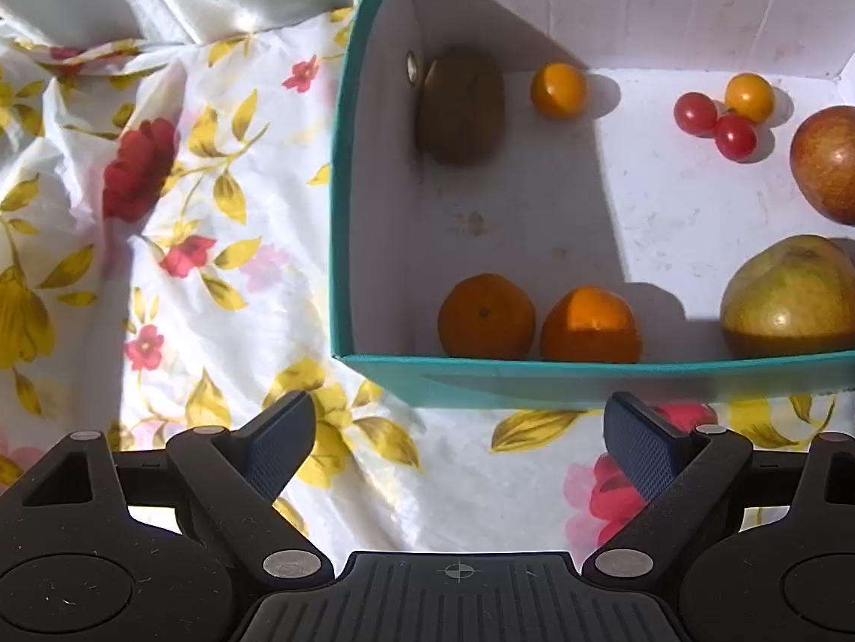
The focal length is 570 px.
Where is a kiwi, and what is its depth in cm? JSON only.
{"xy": [461, 105], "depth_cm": 28.7}
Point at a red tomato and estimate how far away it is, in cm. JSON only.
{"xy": [733, 132], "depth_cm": 27.6}
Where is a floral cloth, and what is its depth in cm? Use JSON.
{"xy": [93, 238], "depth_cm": 31.1}
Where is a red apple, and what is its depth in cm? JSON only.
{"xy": [846, 163], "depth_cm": 23.2}
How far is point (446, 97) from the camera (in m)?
0.29
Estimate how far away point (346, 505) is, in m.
0.25
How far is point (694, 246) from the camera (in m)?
0.28
